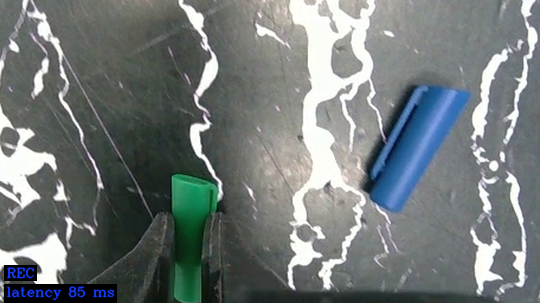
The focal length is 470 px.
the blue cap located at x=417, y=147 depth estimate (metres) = 0.139
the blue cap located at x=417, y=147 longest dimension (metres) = 0.040
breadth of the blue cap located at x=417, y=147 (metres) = 0.014
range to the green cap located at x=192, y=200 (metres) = 0.141
